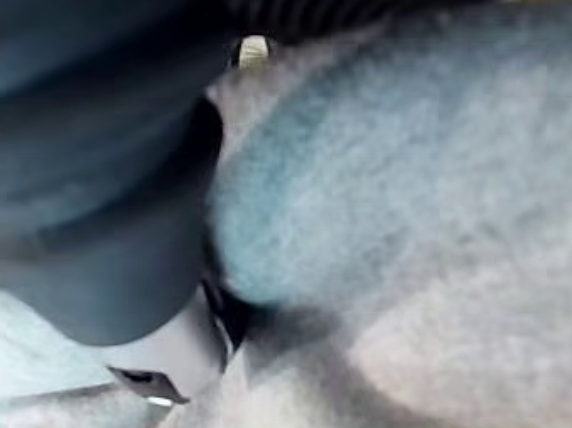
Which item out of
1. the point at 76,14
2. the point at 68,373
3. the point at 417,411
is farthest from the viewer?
the point at 68,373

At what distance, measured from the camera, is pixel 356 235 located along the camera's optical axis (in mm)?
91

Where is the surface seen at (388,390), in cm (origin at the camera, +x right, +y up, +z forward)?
(1.7, -2.9, 8.4)

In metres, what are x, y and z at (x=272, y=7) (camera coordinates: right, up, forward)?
(-0.002, 0.029, 0.080)

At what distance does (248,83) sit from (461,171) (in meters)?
0.036

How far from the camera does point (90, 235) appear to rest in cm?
7.0

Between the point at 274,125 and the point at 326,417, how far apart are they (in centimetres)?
5.0

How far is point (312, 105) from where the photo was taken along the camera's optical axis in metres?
0.086

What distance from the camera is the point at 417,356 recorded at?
0.084 metres

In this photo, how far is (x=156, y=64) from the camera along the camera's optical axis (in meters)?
0.064

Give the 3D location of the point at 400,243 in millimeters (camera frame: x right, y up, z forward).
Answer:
(19, -5, 89)

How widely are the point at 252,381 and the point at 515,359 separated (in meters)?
0.049

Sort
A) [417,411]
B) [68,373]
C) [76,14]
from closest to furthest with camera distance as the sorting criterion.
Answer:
[76,14], [417,411], [68,373]

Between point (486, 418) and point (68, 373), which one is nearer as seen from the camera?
point (486, 418)

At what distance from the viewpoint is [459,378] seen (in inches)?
3.08

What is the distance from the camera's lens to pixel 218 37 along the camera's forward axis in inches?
2.79

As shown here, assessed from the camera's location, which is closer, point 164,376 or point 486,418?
point 486,418

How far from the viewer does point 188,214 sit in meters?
0.080

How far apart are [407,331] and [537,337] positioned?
1.9 centimetres

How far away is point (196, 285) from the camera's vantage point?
0.092m

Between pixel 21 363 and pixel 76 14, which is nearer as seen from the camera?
pixel 76 14

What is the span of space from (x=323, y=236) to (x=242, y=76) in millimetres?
30

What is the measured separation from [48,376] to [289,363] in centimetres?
5.8
